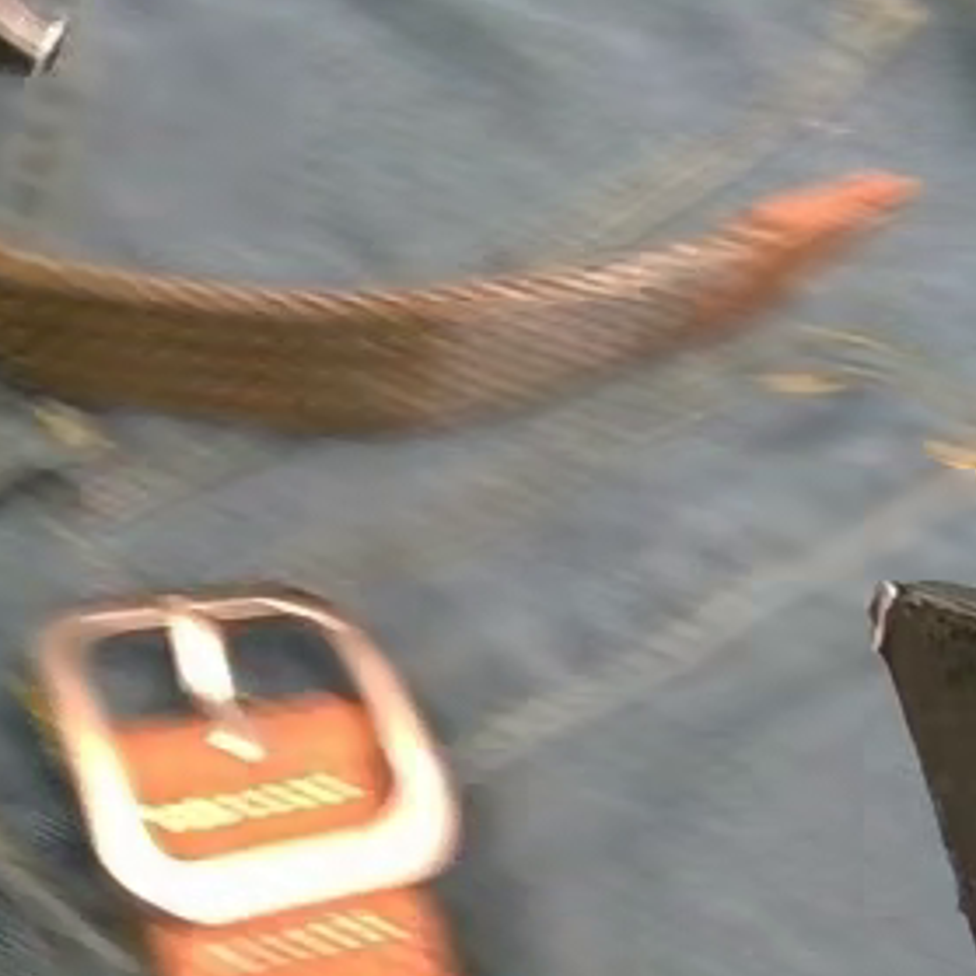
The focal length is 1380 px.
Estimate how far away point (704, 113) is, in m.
0.249
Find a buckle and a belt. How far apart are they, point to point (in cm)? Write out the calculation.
Buckle: at (411, 844), depth ≈ 15.7 cm
Belt: at (292, 358), depth ≈ 19.2 cm
Difference across the image ≈ 6.4 cm
Depth difference = 19.2 − 15.7 = 3.5 cm
Distance = √(difference across the image² + depth difference²) = √(6.4² + 3.5²) = 7.3 cm
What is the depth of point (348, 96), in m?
0.250
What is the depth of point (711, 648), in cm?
18.2
